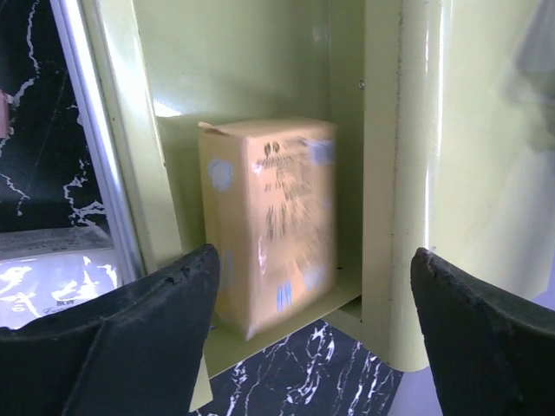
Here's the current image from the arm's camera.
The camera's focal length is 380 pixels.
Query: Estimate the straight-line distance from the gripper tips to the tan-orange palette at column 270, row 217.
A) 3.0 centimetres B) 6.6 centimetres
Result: A
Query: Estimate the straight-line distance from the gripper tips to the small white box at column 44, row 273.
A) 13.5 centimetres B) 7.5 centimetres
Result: A
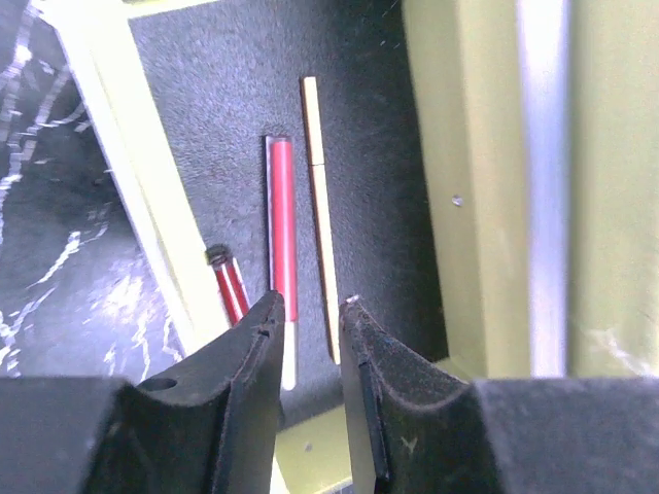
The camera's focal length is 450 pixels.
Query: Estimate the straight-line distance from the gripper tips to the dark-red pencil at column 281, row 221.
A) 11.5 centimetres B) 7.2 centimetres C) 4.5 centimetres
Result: B
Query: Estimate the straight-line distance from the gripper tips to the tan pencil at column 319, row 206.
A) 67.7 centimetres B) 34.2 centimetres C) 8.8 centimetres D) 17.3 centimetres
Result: C
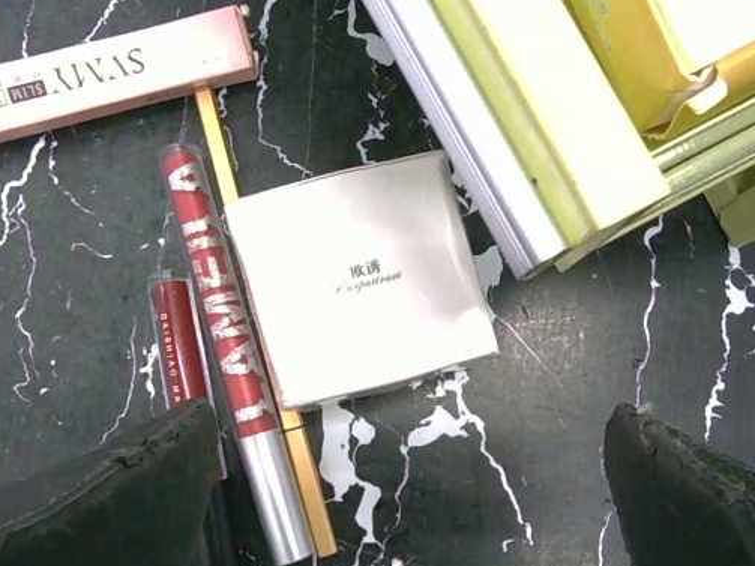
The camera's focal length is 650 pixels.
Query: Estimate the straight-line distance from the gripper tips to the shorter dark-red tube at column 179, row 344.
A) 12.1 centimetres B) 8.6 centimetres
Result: B
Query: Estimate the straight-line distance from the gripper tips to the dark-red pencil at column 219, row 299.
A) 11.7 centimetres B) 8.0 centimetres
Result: B
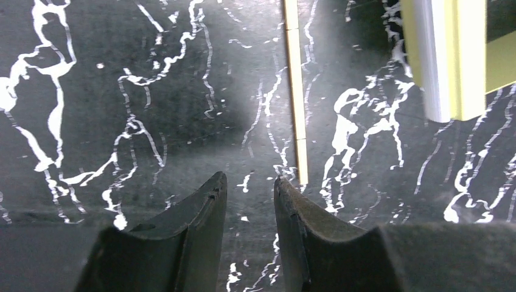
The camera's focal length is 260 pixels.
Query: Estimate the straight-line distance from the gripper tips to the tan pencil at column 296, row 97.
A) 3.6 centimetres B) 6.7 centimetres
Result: B
